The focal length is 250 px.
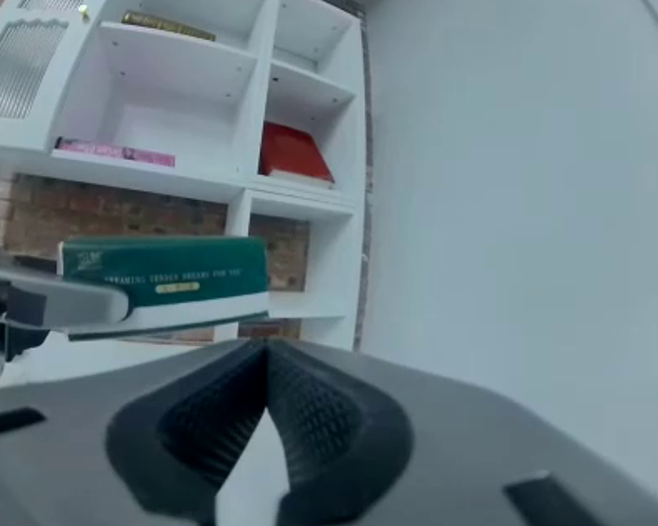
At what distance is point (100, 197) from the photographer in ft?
1.693

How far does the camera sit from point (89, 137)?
0.386 m

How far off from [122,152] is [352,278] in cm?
58.0

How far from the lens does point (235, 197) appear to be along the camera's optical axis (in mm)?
553

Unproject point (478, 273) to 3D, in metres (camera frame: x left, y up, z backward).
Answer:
(-0.422, -0.041, -0.703)

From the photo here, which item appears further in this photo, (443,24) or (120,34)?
(443,24)

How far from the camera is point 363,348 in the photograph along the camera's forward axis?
107.0cm

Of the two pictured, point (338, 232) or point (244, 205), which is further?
point (338, 232)

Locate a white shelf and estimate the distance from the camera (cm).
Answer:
[172, 107], 54.2 cm

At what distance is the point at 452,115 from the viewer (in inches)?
28.86

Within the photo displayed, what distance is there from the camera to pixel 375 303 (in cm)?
103.4

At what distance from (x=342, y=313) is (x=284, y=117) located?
2.043 ft

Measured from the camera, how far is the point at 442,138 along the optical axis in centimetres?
77.7

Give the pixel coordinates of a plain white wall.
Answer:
[525, 175]

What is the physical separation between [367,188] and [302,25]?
677 millimetres

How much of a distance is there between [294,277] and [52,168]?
0.787m

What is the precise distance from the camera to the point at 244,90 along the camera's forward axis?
54.1cm

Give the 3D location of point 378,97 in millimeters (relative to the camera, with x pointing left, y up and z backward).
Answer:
(-262, 731, -1008)
